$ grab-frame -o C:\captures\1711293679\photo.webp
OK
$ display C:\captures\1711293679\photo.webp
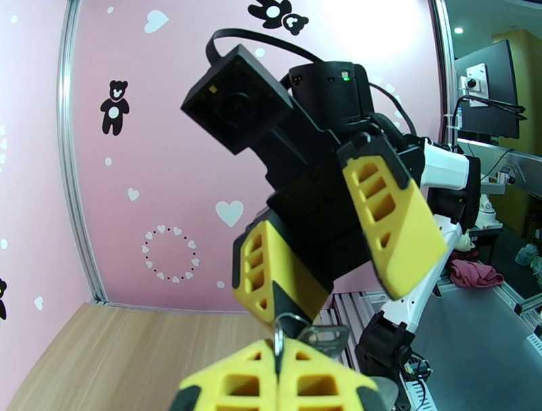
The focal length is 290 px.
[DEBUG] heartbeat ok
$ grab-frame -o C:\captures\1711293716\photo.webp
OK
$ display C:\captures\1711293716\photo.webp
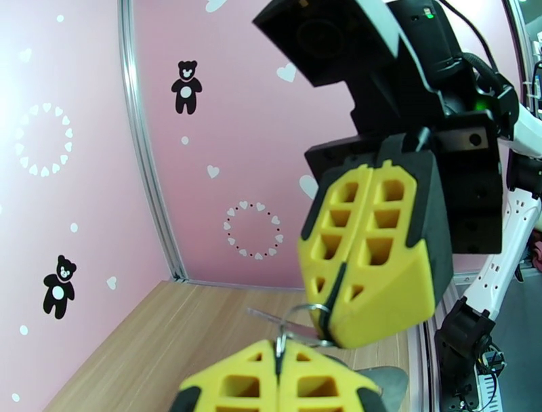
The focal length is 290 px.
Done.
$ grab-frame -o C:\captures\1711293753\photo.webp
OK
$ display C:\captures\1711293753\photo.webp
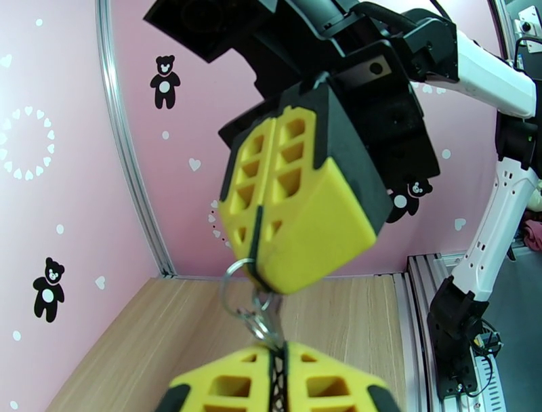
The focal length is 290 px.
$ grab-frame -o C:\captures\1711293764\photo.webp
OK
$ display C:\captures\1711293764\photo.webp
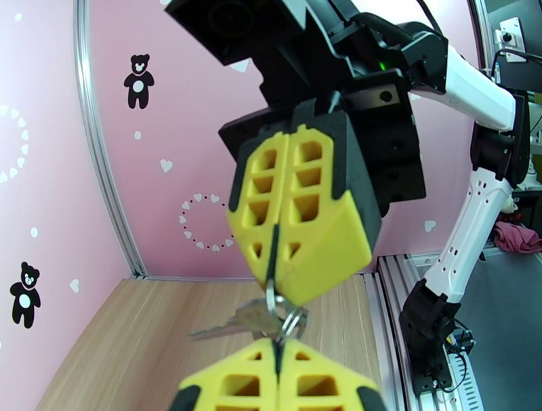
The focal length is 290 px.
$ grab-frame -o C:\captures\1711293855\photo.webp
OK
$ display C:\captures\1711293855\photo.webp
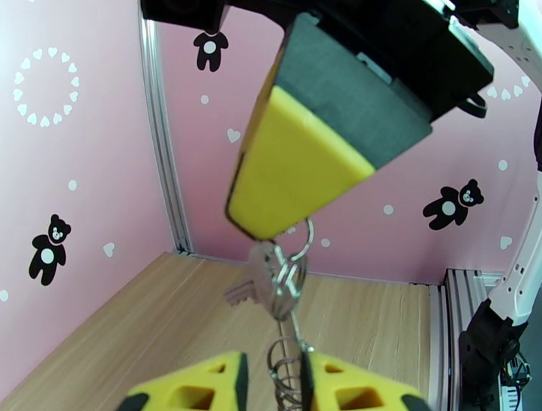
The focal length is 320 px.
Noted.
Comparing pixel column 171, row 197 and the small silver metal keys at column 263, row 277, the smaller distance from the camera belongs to the small silver metal keys at column 263, row 277.
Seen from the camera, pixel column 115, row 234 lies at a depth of 27 inches.
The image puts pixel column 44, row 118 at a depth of 19 inches.
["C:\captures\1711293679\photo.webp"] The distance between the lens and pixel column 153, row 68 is 23 inches.
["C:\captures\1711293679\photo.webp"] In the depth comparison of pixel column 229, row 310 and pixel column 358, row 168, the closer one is pixel column 358, row 168.
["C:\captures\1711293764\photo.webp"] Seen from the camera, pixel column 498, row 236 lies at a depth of 24 inches.
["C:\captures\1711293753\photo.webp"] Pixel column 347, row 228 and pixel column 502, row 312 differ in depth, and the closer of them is pixel column 347, row 228.
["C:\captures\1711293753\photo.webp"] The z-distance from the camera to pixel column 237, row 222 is 4 inches.
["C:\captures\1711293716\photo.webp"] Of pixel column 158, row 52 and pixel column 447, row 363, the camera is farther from pixel column 158, row 52.
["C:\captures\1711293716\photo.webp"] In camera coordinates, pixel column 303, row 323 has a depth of 22 inches.
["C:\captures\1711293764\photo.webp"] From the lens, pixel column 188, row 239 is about 30 inches away.
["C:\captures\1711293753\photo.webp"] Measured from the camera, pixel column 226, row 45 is 4 inches away.
